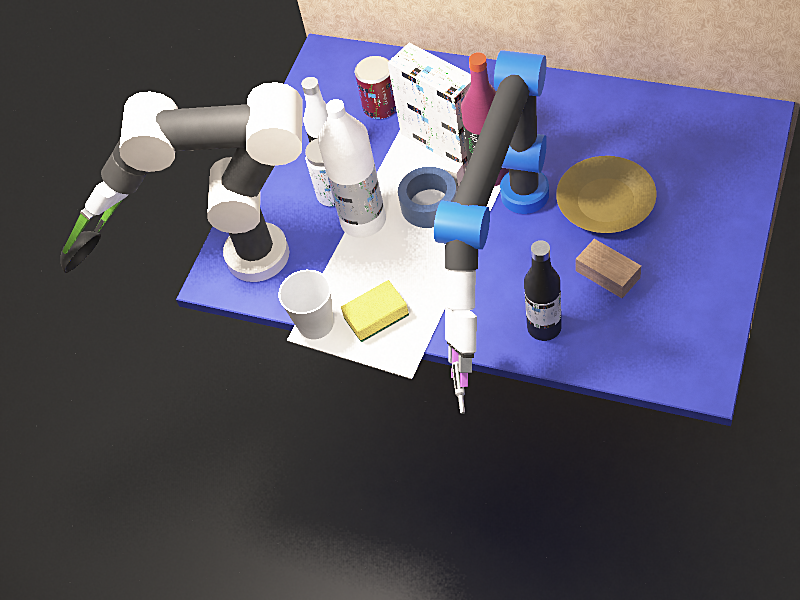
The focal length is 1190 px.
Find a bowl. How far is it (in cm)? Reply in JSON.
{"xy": [79, 250], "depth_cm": 221.7}
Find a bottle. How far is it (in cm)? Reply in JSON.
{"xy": [542, 295], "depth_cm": 193.6}
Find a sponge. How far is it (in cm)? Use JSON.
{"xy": [375, 310], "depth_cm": 208.1}
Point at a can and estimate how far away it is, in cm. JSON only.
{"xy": [375, 87], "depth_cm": 230.8}
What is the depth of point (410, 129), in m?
2.31
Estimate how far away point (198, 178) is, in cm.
352.7
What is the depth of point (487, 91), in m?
2.07
